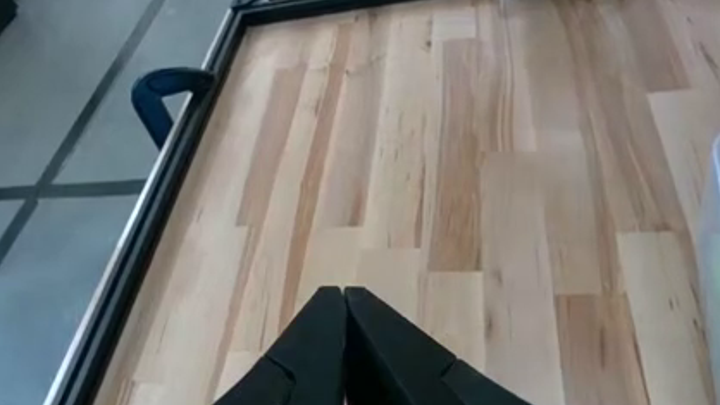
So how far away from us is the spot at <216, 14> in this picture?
The depth is 2.55m.

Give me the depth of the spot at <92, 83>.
2.38m from the camera.

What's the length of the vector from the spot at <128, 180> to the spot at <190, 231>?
Somewhere around 1.52m.

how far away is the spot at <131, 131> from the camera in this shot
Maybe 2.05m.

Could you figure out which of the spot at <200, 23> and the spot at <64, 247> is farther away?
the spot at <200, 23>

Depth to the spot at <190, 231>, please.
Estimated at 0.48m.

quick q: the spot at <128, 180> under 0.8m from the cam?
no

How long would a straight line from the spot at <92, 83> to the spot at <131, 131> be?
I get 0.53m.

